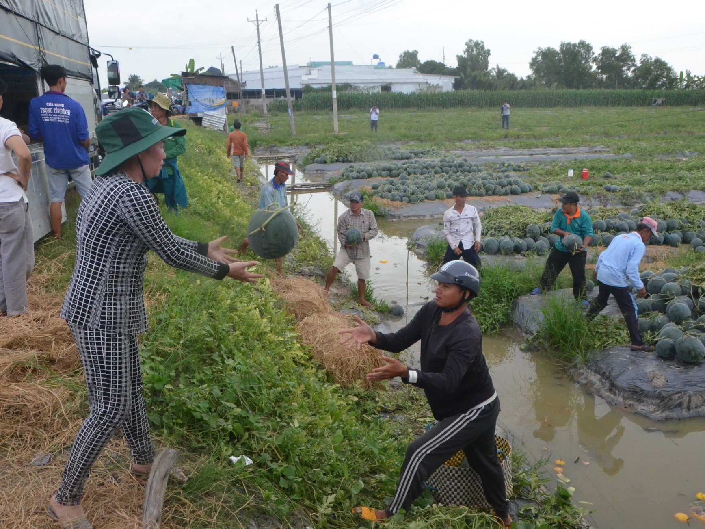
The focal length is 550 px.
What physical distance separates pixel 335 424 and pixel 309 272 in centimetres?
500

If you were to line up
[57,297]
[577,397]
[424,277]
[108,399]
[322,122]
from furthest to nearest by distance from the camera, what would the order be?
[322,122] → [424,277] → [577,397] → [57,297] → [108,399]

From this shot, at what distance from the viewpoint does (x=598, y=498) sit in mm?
4791

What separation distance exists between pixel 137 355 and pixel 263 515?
1.29 meters

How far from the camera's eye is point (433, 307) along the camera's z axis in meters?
3.72

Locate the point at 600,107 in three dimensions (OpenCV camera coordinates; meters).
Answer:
(24.80, -15.72, 55.90)

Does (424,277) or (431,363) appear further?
(424,277)

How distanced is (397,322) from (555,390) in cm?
239

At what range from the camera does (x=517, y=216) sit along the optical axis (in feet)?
39.3

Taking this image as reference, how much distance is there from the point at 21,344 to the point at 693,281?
317 inches

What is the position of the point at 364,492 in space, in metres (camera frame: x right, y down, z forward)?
(0.08, 1.65, 4.01)

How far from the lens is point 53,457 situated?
11.2ft

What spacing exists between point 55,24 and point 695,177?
18.1m

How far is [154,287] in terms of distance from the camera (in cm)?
561

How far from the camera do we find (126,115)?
2626 mm

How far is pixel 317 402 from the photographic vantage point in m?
4.51

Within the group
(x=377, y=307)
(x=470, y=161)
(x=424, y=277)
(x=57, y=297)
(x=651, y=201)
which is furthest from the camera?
(x=470, y=161)

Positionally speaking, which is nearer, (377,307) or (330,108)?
(377,307)

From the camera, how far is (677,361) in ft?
20.9

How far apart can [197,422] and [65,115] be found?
13.3 ft

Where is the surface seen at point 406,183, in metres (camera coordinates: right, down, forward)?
(1.63, -2.46, 16.90)

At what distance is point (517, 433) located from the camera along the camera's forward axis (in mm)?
5822

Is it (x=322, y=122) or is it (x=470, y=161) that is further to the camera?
(x=322, y=122)
